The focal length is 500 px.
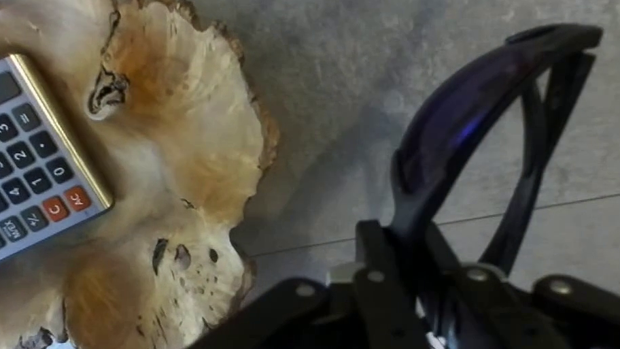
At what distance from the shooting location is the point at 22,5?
0.851ft

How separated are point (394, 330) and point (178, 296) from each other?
232mm

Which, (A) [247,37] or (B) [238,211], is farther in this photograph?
(A) [247,37]

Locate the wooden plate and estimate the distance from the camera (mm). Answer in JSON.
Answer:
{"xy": [194, 124], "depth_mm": 257}

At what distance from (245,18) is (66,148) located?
0.425 ft

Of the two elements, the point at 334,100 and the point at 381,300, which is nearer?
the point at 381,300

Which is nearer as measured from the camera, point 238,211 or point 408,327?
point 408,327

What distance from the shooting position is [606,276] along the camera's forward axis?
0.28 metres

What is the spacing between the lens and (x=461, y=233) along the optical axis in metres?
0.29

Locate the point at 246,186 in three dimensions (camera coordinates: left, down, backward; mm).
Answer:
(32, 6, -249)

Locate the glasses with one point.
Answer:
(457, 113)

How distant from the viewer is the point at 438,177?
0.439 ft

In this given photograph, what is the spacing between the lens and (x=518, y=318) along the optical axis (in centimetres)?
10.0

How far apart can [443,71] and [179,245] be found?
0.18m

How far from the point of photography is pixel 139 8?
239mm

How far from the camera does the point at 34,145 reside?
0.29m

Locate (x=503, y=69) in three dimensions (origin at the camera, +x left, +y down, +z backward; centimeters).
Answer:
(-4.9, -2.7, -13.0)

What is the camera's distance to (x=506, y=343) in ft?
0.30

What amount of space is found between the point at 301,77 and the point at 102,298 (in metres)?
0.19
